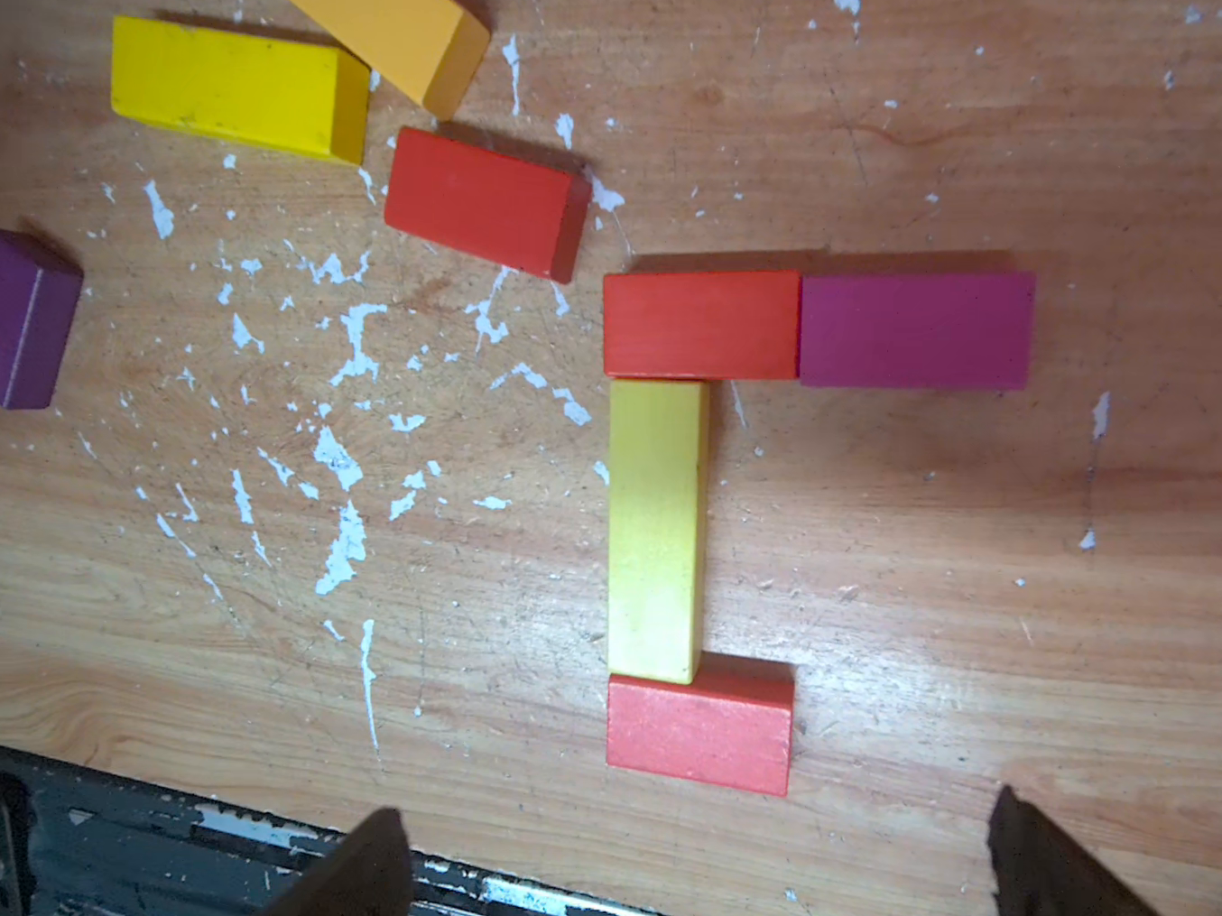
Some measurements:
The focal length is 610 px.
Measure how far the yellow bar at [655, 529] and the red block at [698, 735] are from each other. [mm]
63 mm.
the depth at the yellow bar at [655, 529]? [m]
0.189 m.
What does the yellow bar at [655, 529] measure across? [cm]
3.1 cm.
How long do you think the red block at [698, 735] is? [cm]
6.0 cm.
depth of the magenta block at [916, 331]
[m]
0.165 m.
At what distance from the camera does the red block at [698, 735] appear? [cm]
19.4 cm.
